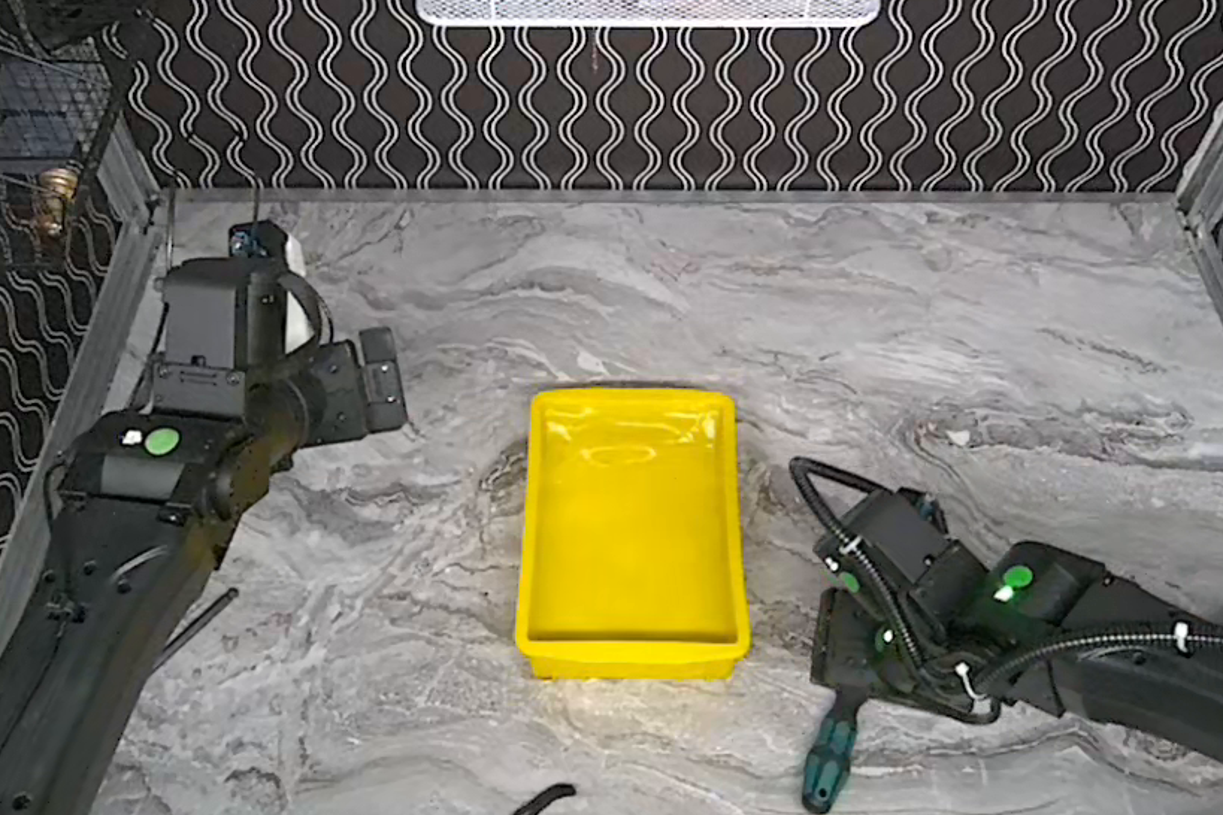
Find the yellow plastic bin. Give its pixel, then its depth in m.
(633, 551), 0.971 m
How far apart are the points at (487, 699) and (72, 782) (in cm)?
46.7
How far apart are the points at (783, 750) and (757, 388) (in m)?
0.340
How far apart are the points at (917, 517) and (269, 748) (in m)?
0.530
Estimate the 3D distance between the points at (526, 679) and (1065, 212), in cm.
76.9
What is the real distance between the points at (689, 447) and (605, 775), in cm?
30.1
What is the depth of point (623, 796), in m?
0.843
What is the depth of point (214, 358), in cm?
58.2
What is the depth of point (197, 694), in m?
0.885
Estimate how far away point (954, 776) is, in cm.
85.0
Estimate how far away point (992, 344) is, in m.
1.110
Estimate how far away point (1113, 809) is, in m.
0.835
